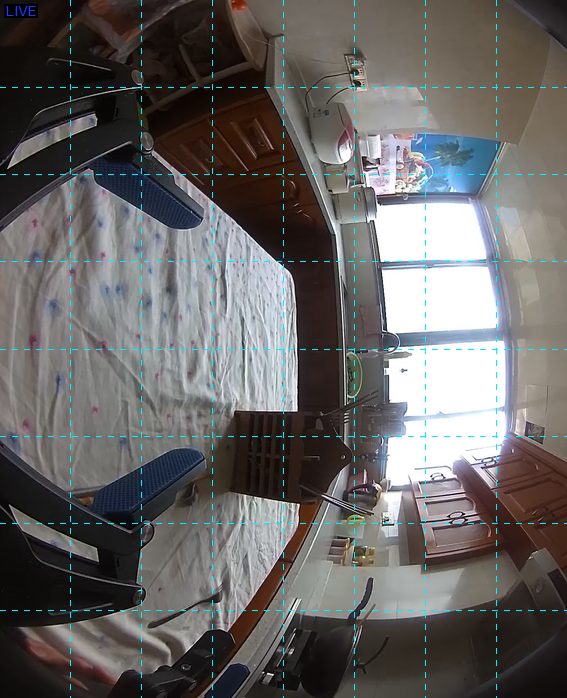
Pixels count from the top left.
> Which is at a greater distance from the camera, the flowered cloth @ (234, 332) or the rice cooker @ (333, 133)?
the rice cooker
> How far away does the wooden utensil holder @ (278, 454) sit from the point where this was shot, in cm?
38.7 cm
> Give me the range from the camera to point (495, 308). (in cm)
186.3 cm
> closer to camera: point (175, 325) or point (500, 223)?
point (175, 325)
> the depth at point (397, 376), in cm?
211.4 cm
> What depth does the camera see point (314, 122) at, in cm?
100.2 cm
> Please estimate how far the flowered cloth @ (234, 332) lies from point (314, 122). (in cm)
119.8 cm
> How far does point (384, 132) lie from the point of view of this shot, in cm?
127.0 cm
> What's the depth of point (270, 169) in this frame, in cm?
103.6 cm
